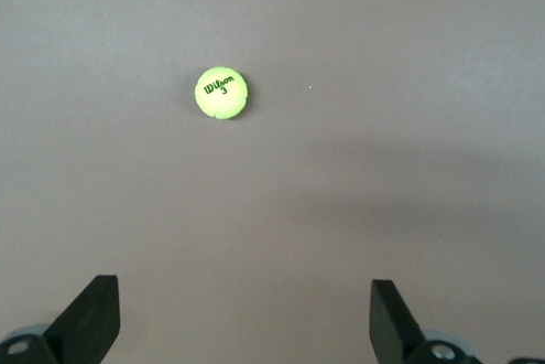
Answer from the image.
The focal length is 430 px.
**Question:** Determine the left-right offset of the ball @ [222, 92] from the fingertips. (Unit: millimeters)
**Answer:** left 54 mm

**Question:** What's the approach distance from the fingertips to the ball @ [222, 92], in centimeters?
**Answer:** 39.0 cm

